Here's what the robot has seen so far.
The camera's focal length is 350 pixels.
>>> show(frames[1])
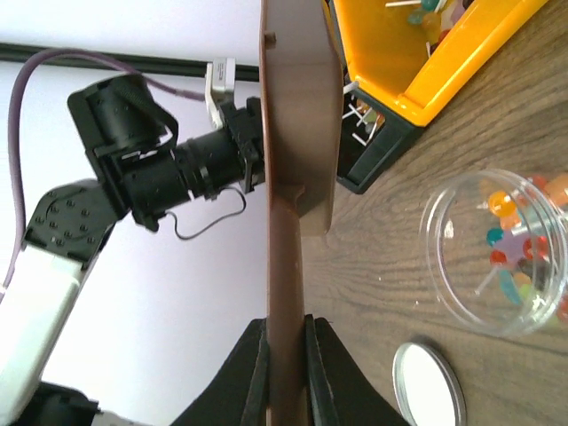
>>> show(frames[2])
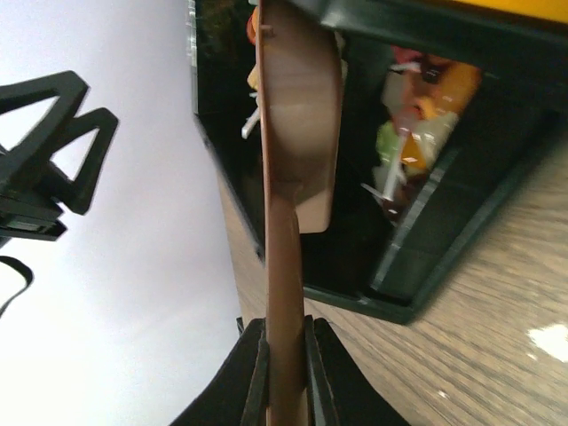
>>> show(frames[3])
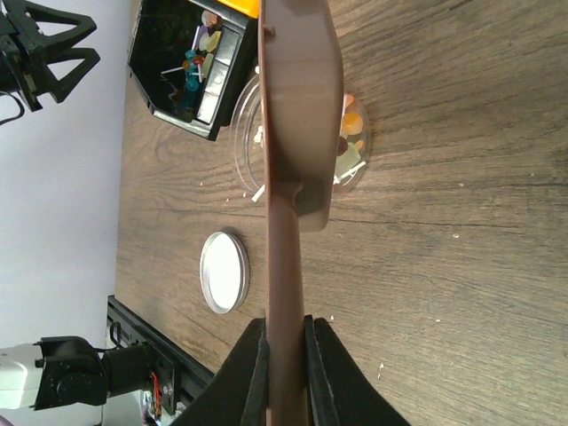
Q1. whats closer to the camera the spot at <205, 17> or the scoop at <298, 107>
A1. scoop at <298, 107>

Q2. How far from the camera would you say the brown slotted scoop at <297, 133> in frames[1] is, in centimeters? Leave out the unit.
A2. 10.0

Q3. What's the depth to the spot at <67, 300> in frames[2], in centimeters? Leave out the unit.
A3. 55.3

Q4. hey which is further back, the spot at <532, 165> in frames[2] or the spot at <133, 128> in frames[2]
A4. spot at <133, 128> in frames[2]

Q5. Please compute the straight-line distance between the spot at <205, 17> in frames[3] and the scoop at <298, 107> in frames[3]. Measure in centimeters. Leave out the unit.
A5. 40.2

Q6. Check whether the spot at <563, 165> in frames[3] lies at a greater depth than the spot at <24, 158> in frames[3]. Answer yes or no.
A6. No.

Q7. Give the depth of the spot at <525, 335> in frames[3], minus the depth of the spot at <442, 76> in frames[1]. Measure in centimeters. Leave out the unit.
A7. -6.9

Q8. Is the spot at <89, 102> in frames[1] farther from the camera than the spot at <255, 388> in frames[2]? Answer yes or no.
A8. Yes.

